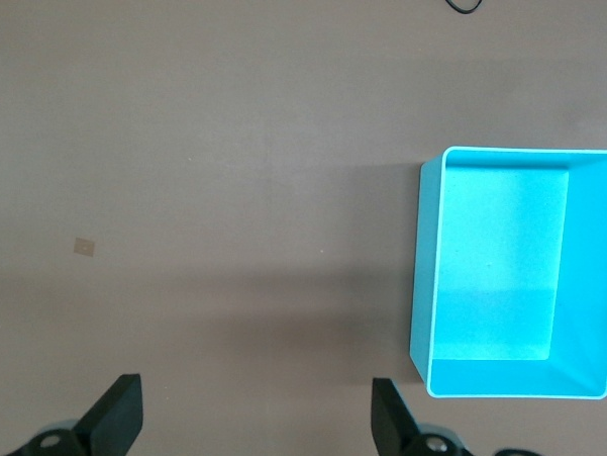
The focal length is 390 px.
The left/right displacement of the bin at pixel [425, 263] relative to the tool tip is 8.1 in to the right.
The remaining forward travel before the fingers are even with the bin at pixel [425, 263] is 14.6 in.
